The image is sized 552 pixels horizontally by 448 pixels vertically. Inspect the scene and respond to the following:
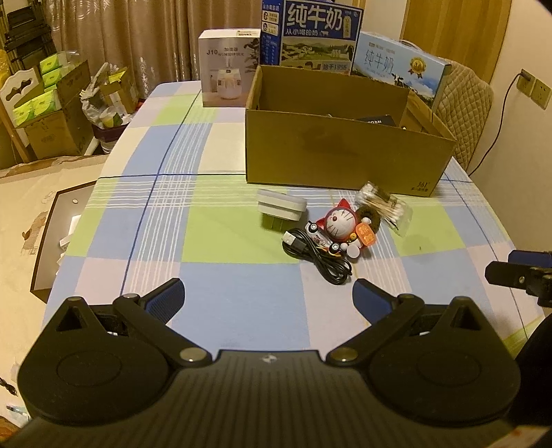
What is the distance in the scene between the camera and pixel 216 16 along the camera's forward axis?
44.28 inches

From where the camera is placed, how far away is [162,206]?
362 mm

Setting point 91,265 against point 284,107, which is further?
point 284,107

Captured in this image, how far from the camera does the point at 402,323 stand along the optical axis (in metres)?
0.07

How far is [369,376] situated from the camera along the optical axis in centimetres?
5.0

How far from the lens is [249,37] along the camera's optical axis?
17.36 inches

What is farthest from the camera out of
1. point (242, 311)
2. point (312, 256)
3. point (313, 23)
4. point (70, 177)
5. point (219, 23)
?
point (219, 23)

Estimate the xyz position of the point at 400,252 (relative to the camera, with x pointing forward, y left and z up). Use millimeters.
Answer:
(328, -185, -49)

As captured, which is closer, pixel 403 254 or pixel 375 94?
pixel 403 254

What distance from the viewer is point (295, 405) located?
0.142ft

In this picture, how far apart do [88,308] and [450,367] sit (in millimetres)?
115

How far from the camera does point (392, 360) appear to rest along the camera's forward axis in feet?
0.17

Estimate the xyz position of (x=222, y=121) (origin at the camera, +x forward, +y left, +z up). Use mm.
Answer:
(527, 102, 210)

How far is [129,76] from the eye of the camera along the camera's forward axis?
3.013ft

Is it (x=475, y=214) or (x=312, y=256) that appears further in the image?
(x=475, y=214)

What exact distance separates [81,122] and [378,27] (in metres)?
1.33

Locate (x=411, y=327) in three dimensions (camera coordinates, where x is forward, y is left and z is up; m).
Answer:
(0.075, -0.050, -0.038)

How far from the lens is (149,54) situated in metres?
1.24

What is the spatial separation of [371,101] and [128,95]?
39.22 inches

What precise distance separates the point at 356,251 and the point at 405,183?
0.580 feet

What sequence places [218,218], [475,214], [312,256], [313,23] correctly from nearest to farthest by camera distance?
1. [312,256]
2. [218,218]
3. [475,214]
4. [313,23]

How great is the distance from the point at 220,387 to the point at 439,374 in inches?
2.07

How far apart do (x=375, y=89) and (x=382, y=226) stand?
0.30m
